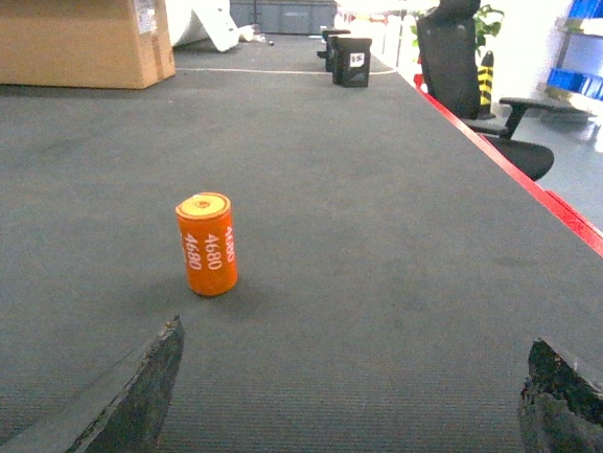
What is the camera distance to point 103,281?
384mm

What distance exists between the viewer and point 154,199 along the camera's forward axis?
54.5 cm

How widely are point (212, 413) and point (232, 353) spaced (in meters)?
0.050

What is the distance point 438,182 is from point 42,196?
1.786 ft

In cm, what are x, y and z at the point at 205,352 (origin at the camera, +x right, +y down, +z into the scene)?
(-7.2, 9.5, 31.2)

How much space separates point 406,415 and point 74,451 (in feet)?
0.842

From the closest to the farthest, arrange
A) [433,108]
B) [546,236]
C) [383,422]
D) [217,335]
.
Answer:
[383,422] < [217,335] < [546,236] < [433,108]

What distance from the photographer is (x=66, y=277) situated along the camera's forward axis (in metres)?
0.389

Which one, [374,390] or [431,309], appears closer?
[374,390]

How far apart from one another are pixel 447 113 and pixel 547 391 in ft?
3.312

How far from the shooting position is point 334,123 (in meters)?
0.897

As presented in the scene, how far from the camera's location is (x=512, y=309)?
363 millimetres

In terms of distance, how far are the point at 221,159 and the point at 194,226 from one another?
14.72 inches

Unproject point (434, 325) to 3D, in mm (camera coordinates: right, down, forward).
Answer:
(109, 82, 343)

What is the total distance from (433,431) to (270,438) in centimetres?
10.6

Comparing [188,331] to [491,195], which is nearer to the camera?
[188,331]

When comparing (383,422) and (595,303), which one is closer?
(383,422)

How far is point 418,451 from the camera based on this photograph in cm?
25.7

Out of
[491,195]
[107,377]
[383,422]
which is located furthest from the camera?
[491,195]

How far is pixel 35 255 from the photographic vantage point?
1.380 feet

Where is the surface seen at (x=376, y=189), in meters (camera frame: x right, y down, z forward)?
(0.105, -0.051, 0.590)

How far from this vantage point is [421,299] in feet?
1.220

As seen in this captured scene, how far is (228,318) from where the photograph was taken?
0.344 meters
